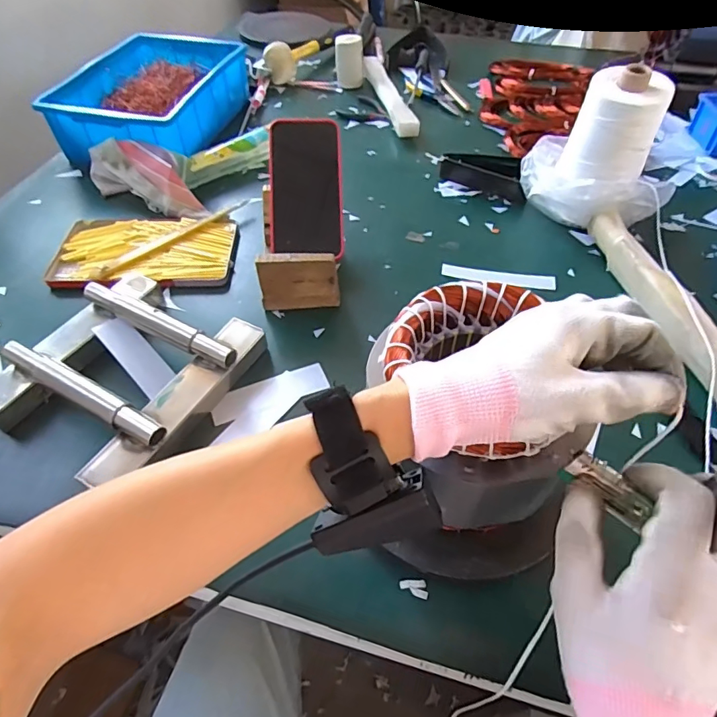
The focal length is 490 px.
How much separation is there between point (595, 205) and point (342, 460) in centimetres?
50.2

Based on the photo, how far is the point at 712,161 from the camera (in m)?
0.687

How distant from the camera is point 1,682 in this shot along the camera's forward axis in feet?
0.626

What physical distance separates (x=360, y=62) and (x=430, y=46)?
21.8cm

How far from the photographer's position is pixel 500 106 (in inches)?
31.54

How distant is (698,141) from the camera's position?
722 mm

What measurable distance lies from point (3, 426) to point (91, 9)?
4.468 ft

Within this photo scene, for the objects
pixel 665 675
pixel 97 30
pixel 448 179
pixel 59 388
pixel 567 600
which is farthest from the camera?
pixel 97 30

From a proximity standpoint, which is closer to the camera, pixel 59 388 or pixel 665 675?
pixel 665 675

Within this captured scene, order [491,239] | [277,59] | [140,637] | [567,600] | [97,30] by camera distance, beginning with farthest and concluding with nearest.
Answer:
[97,30]
[140,637]
[277,59]
[491,239]
[567,600]

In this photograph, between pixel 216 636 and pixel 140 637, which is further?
pixel 140 637

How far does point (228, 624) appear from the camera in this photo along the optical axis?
509mm

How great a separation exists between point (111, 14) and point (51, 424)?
4.643ft

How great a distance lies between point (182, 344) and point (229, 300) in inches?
4.27

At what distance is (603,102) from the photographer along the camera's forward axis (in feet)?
1.712

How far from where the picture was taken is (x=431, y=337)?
1.143 feet

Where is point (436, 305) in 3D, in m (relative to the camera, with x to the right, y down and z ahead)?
(0.054, -0.037, 0.337)

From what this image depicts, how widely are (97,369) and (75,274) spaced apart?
0.149m

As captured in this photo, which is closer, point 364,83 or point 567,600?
point 567,600

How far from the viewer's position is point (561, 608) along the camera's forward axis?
0.783 feet

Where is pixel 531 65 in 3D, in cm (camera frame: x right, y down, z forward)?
(30.9, -52.5, 87.3)

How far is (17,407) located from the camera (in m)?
0.428

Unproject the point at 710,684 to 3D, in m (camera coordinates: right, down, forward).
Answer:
(0.153, 0.142, 0.213)
